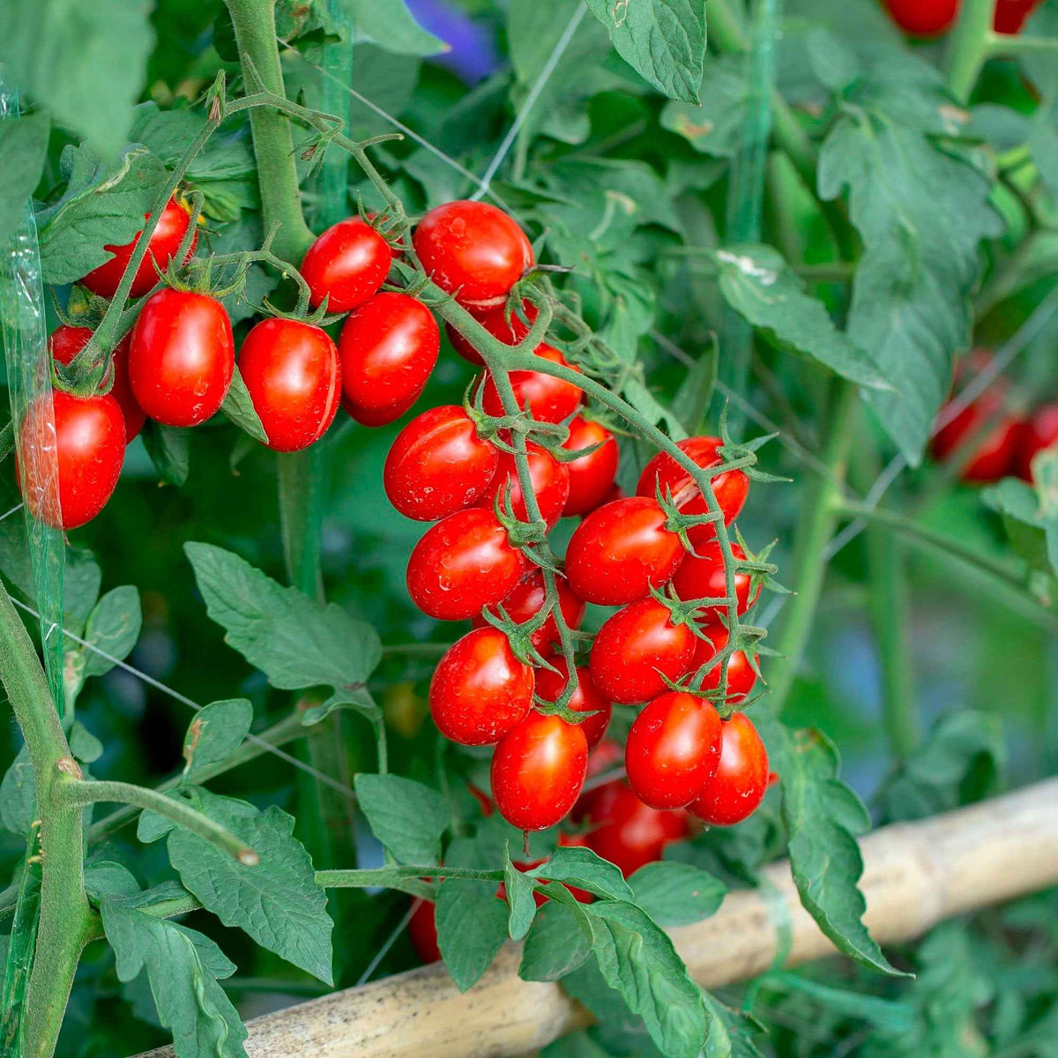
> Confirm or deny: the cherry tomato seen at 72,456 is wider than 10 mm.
Yes
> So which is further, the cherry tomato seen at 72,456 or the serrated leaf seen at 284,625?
The serrated leaf
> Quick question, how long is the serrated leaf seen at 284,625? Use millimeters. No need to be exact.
64 mm
